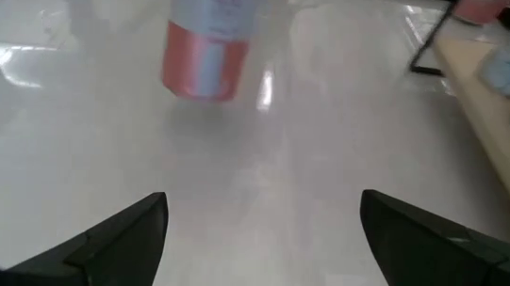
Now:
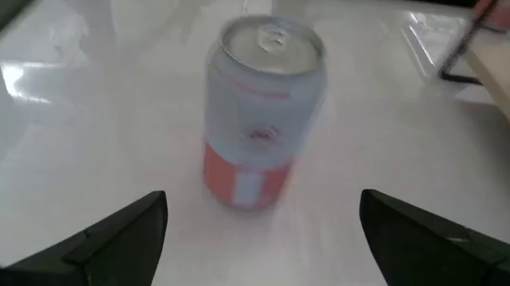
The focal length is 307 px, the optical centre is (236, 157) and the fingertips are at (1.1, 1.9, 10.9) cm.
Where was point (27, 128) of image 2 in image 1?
[16, 113]
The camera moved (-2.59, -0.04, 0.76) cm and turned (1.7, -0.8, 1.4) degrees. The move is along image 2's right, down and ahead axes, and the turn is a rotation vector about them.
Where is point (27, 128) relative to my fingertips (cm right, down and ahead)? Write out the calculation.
In image 1: (16, 113)
Lens distortion: small
Corrected for the turn = (16, 113) rotated by (-1.7, 0.8, -1.4) degrees = (22, 128)
Disparity in x = 22 - 27 = -5 px, too small to triangulate
Depth by eye ≈ 25.8 cm
Right of the camera = (x - centre x) × depth / focal length = (27 - 236) × 25.8 / 307 = -17.6 cm
Down from the camera = (y - centre y) × depth / focal length = (128 - 157) × 25.8 / 307 = -2.4 cm
Offset = (right, down, depth) - fingertips = (-17.6, -2.4, 25.8) - (1.1, 1.9, 10.9) = (-18.7, -4.3, 14.9) cm
Would closing now pinch that exact spot? no
